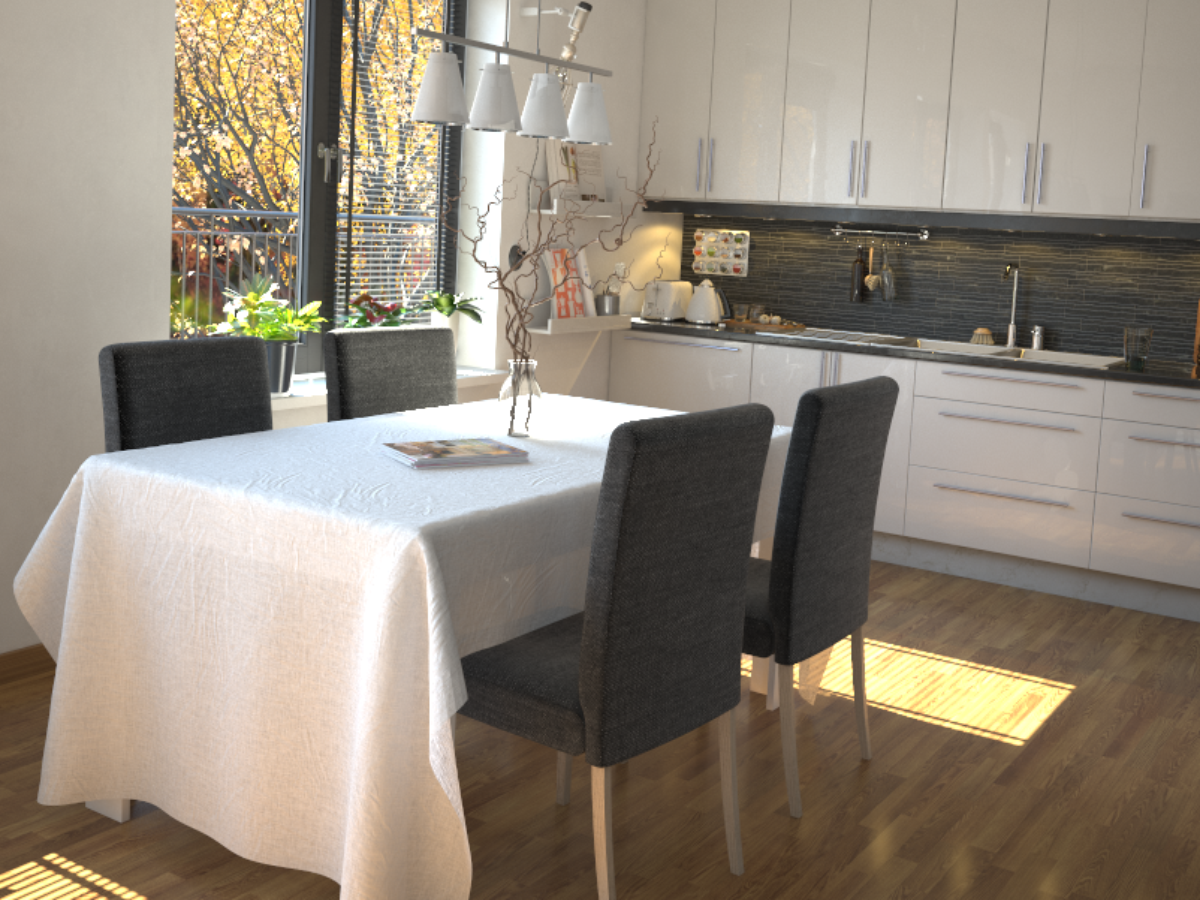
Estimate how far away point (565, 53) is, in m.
5.026
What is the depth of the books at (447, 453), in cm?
294.5
